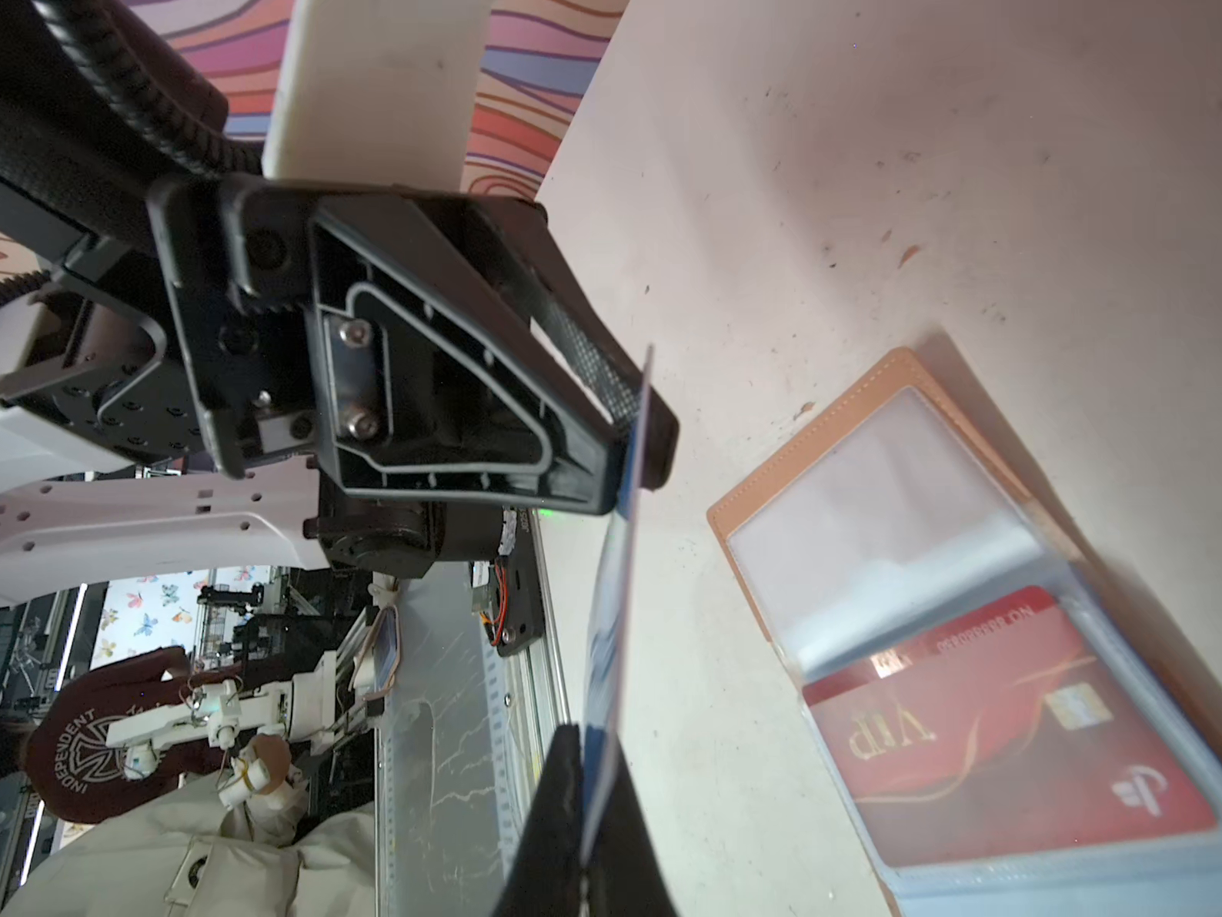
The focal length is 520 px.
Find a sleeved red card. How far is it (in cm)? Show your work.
Pixel: (996, 751)
Edge pixels: (863, 820), (1132, 702)
Size in the image = √((1132 − 863)² + (820 − 702)²) = 294 px
Physical size ≈ 8.4 cm
Distance = focal length × physical size / size in the image = 520 × 8.4 / 294 = 14.9 cm
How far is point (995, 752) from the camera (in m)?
0.144
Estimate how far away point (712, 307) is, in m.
0.269
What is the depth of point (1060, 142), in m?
0.154
